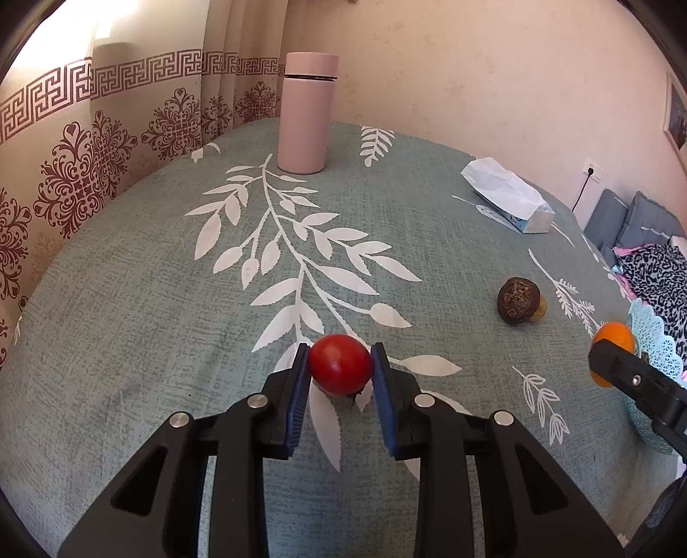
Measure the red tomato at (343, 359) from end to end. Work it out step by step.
Actual size ≈ 2.6 cm
Edges: (318, 385), (361, 343)
Apparent size = √((361 - 318)² + (385 - 343)²) = 60 px
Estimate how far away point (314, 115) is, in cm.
26.7
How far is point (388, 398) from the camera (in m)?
0.083
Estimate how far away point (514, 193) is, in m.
0.294
